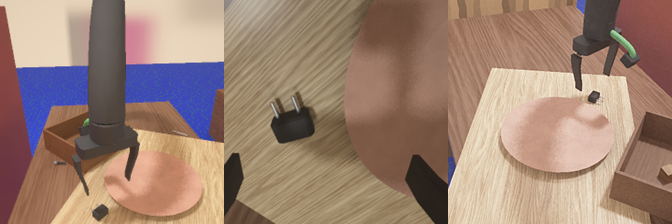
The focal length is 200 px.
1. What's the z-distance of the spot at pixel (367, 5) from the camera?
0.152 metres.
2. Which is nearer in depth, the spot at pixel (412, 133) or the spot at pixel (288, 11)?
The spot at pixel (288, 11).
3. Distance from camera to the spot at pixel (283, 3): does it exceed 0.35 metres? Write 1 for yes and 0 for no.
0
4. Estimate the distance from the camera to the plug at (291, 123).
0.165 metres.
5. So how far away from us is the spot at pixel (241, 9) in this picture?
0.141 metres.
